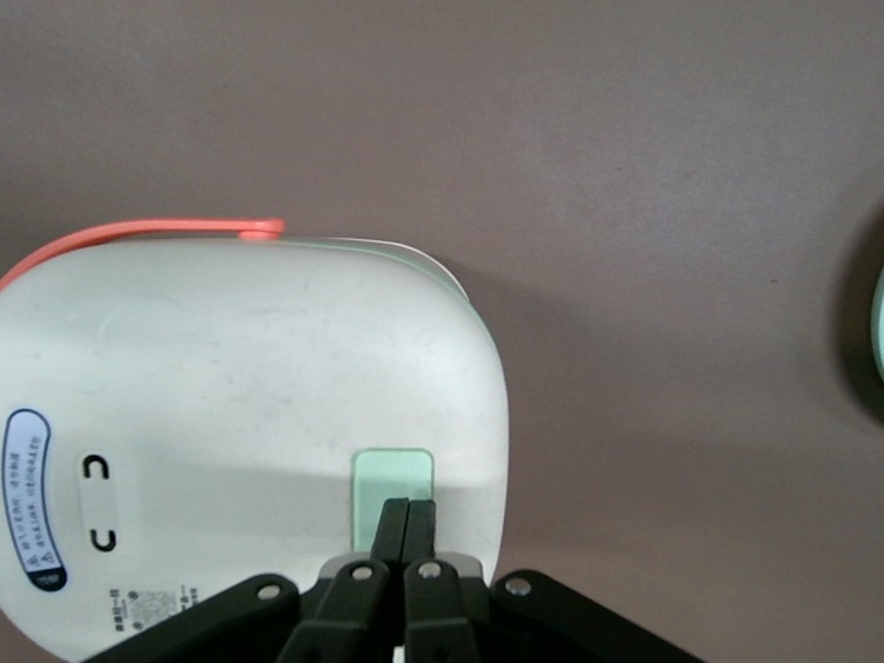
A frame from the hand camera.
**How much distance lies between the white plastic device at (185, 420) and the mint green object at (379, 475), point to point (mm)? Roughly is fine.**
61 mm.

